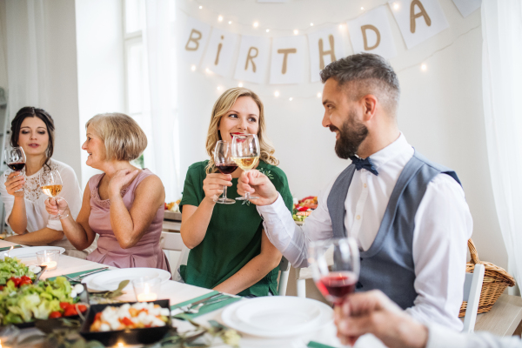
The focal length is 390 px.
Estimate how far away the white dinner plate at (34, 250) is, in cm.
165.3
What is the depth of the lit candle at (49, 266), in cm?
140.3
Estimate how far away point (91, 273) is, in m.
1.311
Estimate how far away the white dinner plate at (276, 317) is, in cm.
89.1
